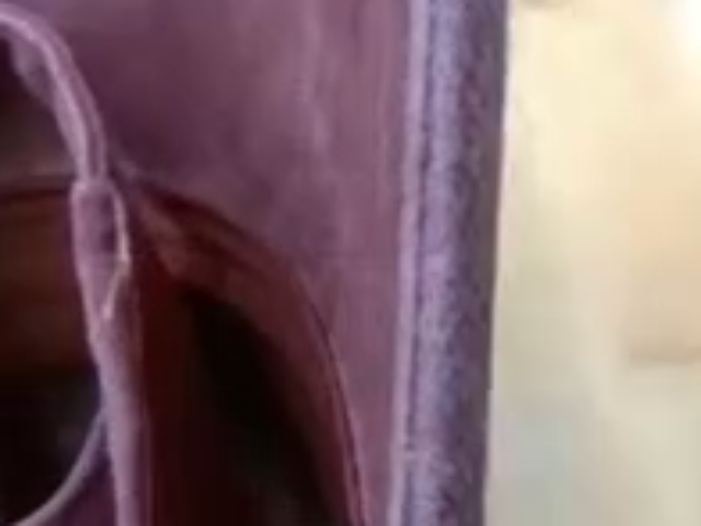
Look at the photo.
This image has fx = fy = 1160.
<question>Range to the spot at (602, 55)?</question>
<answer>40.1cm</answer>
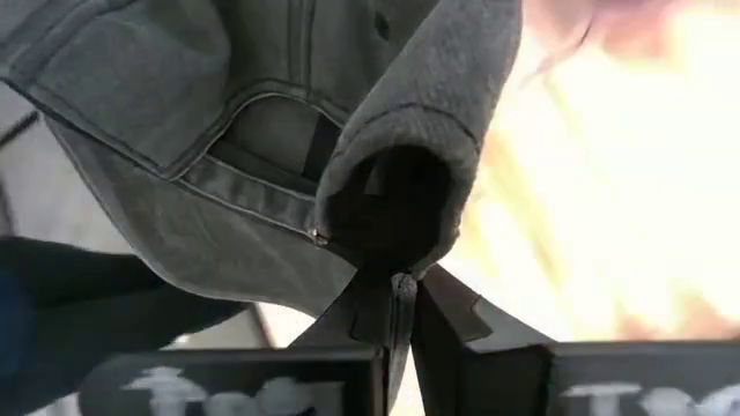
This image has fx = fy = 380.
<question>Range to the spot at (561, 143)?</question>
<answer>36.6cm</answer>
